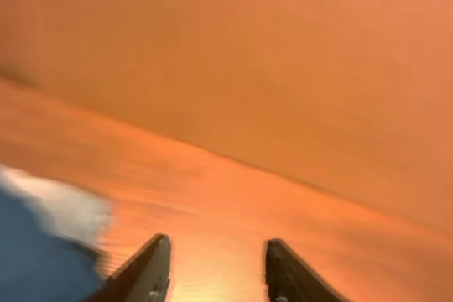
How far ahead of the fingertips, in the direction they point, is the blue cloth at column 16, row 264, in mm?
=> Roughly 147 mm ahead of the tips.
What's the lateral misalignment of the blue cloth relative to the jaws, in mm?
=> It comes to 230 mm left.
